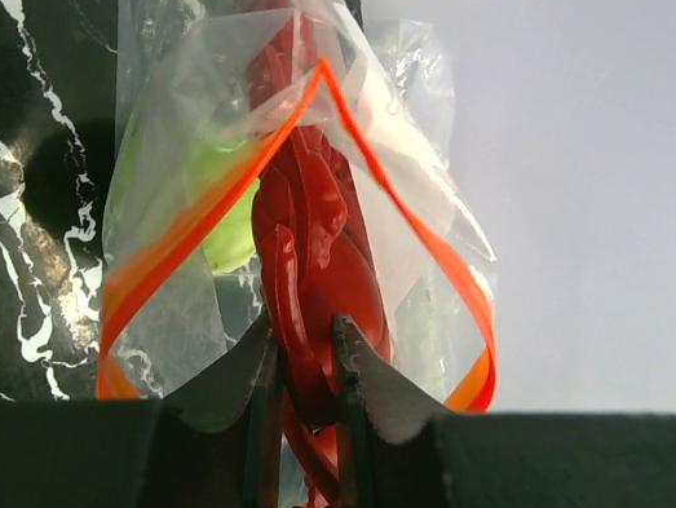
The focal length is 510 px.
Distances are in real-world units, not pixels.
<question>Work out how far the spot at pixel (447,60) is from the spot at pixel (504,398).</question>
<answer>about 45.4 centimeters</answer>
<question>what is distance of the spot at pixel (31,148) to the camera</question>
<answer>about 26.3 centimeters</answer>
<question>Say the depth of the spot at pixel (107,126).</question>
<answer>about 30.1 centimeters</answer>
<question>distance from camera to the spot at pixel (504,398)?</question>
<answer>about 70.7 centimeters</answer>
